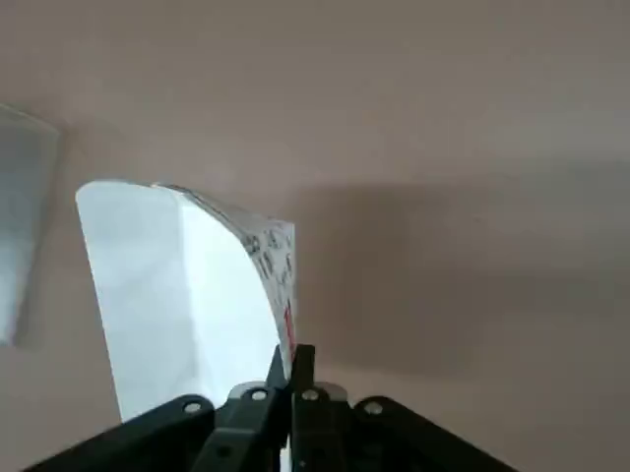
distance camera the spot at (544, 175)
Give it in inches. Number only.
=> 10.9
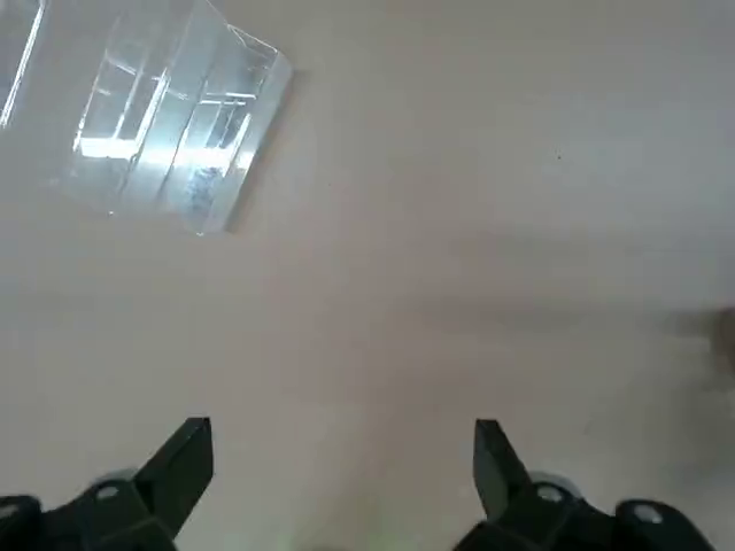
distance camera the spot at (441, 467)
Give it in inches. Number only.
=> 26.3
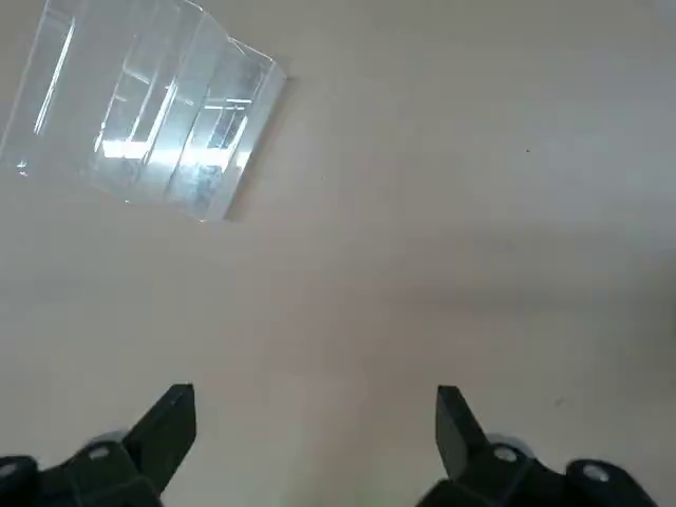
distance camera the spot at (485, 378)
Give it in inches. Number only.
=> 25.3
